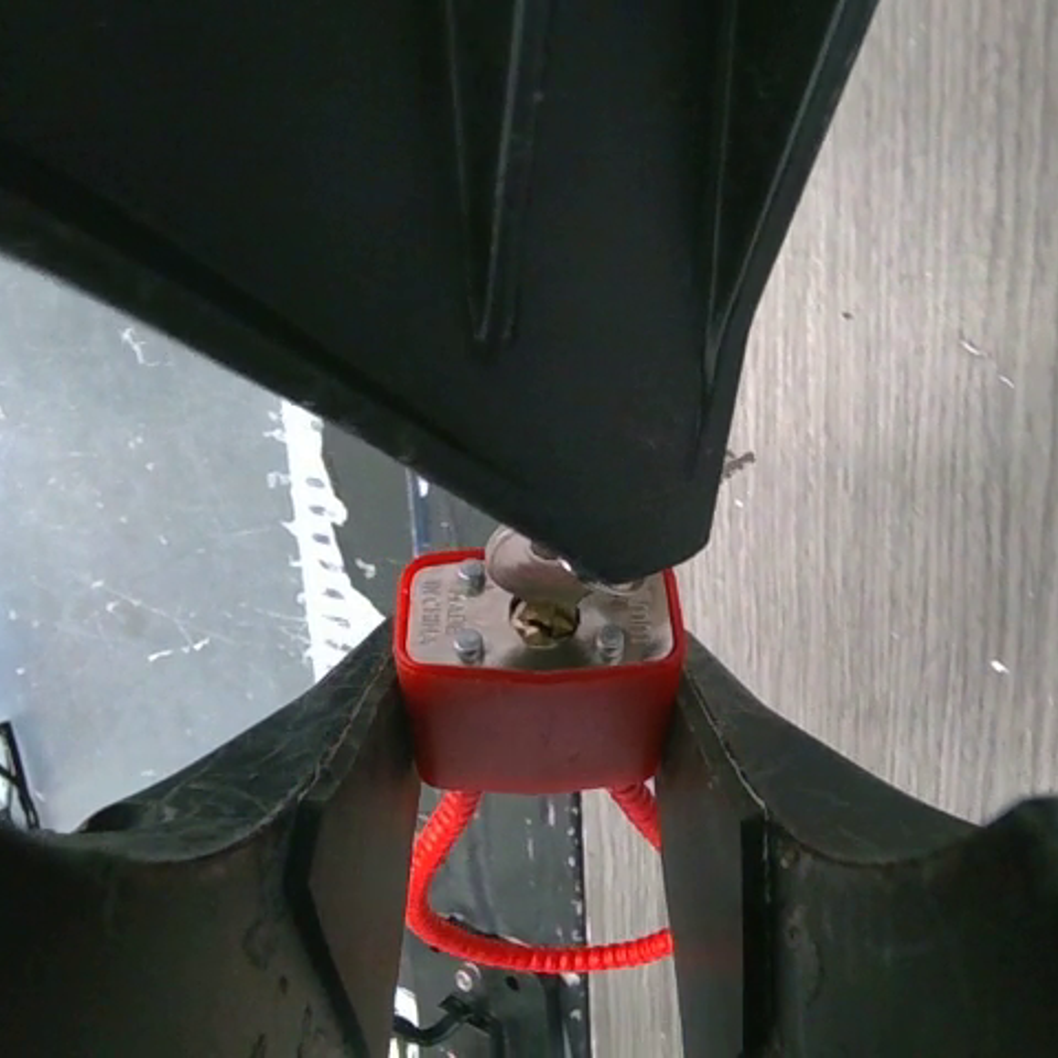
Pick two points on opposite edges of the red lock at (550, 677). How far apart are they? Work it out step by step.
True size: about 3.3 cm
Opposite edges: (398, 664), (677, 689)
Size in pixels = sqrt((677 - 398)^2 + (689 - 664)^2) = 280 px
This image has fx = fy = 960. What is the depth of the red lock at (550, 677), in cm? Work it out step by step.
Depth = focal length * true size / size in pixels = 960 * 3.3 / 280 = 11.3 cm
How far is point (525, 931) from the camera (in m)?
0.359
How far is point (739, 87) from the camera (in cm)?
7.0
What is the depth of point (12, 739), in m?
0.591
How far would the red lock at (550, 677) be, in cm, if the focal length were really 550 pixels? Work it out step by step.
Depth = focal length * true size / size in pixels = 550 * 3.3 / 280 = 6.5 cm
